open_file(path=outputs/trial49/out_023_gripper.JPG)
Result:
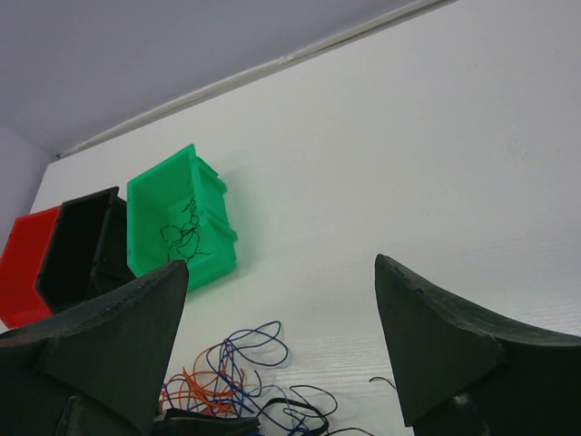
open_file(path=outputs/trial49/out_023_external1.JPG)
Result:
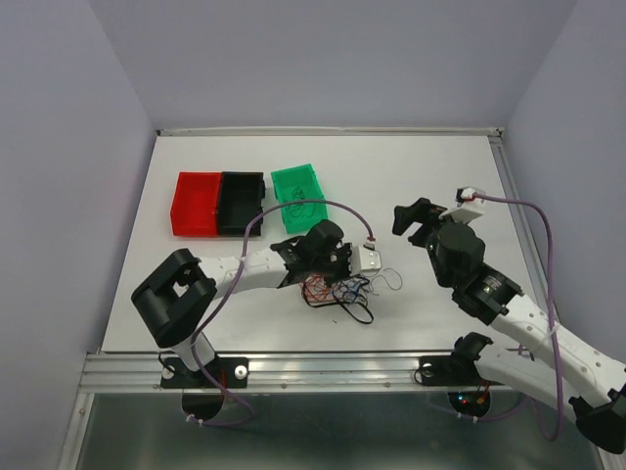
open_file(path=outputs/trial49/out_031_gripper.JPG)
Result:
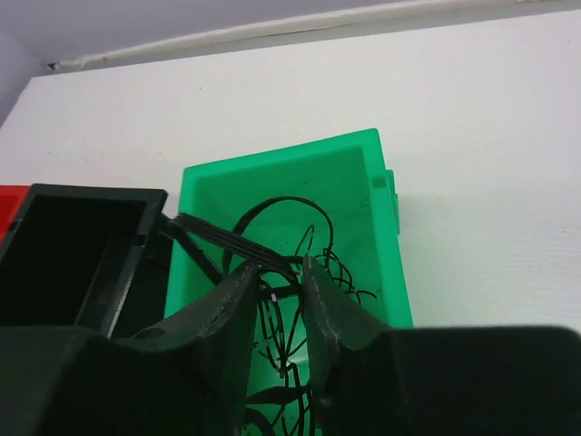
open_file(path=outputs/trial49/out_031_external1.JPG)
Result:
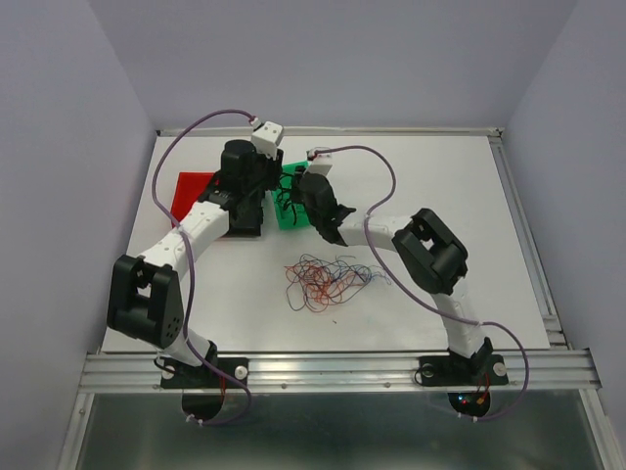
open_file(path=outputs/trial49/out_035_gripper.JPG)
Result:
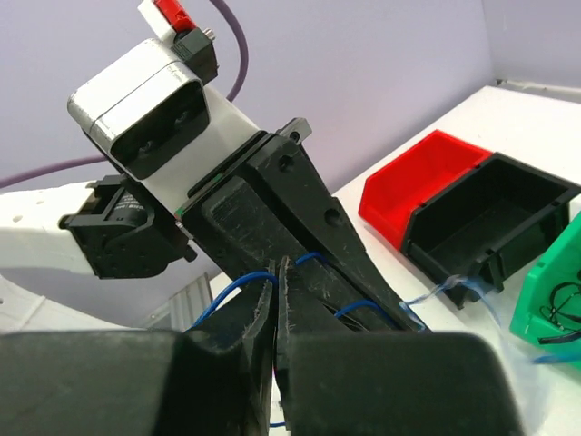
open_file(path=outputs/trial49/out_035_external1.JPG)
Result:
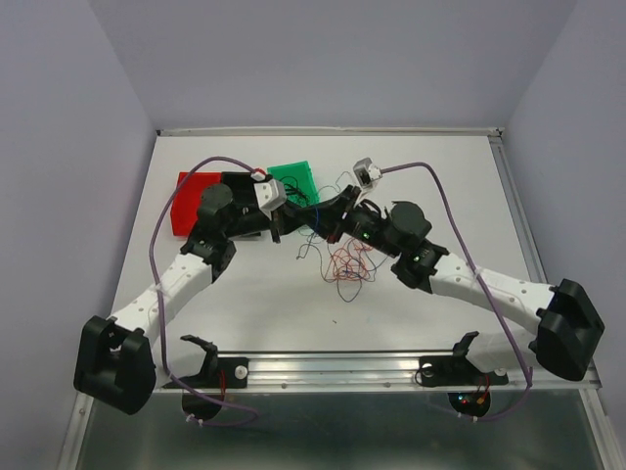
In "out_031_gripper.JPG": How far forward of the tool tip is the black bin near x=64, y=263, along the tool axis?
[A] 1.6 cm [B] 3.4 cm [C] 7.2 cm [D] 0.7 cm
[C] 7.2 cm
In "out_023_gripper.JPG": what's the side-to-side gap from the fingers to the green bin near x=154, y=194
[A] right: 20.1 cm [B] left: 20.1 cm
[B] left: 20.1 cm
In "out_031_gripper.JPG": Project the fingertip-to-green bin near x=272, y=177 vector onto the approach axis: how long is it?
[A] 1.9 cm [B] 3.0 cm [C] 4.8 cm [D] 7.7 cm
[D] 7.7 cm
